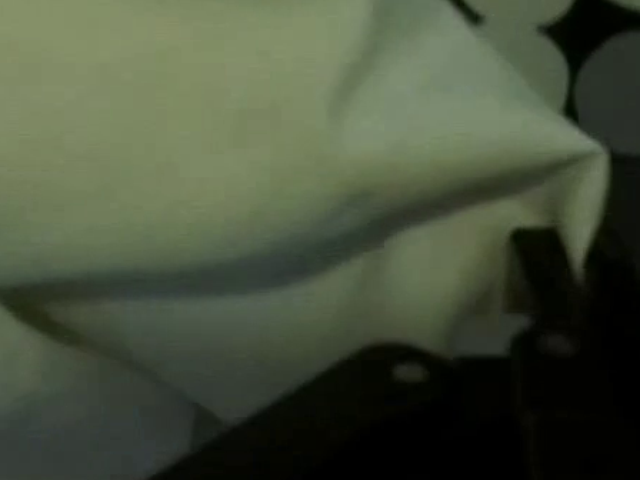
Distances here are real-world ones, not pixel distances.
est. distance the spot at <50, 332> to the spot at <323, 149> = 54 mm
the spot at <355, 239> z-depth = 165 mm
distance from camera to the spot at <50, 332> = 171 mm
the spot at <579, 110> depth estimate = 242 mm
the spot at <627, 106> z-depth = 240 mm
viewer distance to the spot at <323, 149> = 156 mm
